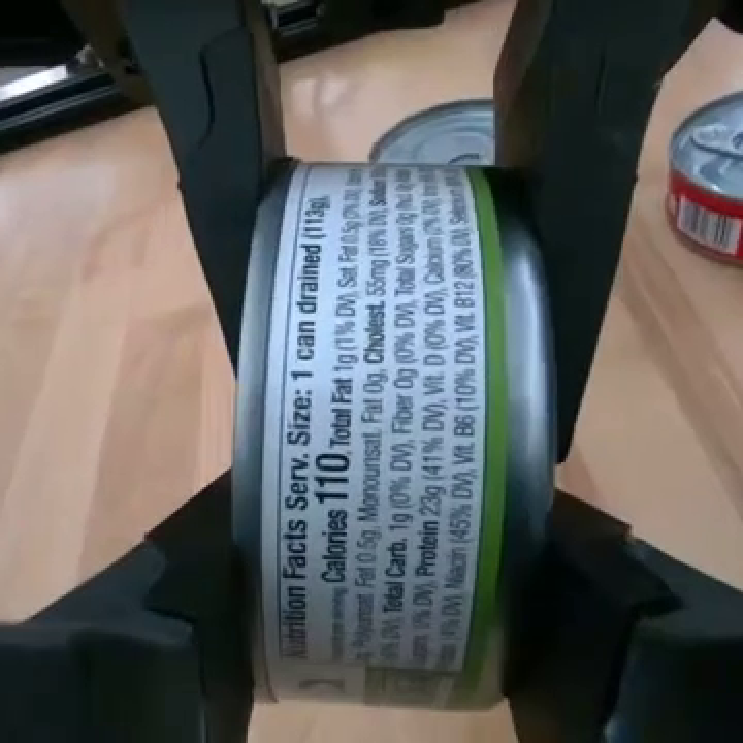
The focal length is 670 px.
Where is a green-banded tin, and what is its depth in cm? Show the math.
Position in the image: (395, 442)
Endpoints: (236, 436), (552, 436)
Span in the image = 552 - 236 = 316 px
Real span ≈ 3.4 cm
Depth = focal length · real span / span in the image = 670 · 3.4 / 316 = 7.2 cm
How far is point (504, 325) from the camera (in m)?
0.07
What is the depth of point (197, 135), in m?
0.08
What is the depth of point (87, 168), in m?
0.52
